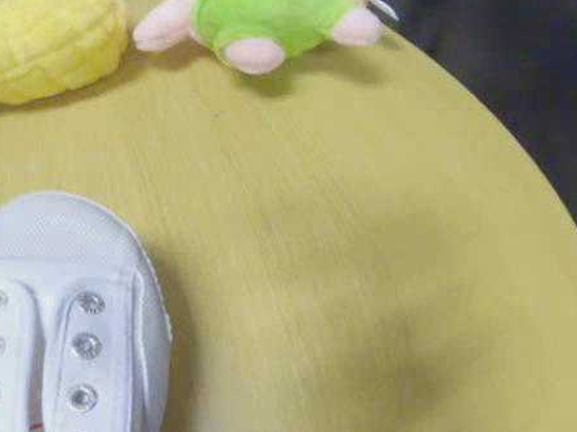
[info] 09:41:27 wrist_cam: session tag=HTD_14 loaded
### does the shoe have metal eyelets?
yes, it has metal eyelets on it.

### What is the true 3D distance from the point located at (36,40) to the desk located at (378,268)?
Roughly 0.31 m

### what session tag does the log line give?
the session tag is HTD_14.

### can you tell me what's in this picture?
a white shoe, a yellow plush thing and a green and pink plush thing are sitting on a rounded wooden table, with something dark behind it.

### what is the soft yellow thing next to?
it's next to the green and pink plush thing.

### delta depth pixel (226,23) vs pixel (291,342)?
Roughly 0.08 m

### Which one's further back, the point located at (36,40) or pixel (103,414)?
The point located at (36,40)

